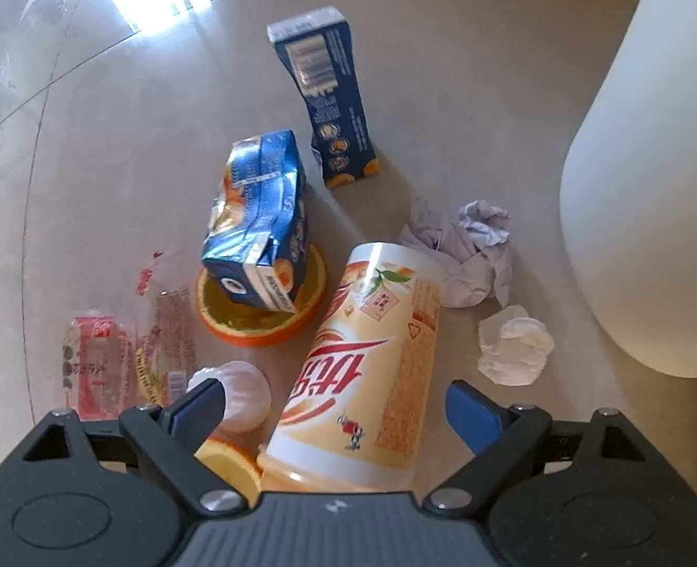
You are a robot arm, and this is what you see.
**Locate the yellow-white paper cup and estimate the distance from the camera (cm).**
(365,361), 18.7 cm

**white tissue wad visible? True or false?**
true

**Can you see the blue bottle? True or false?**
false

**Distance of pixel (184,282) from the lens?**
roughly 28.3 cm

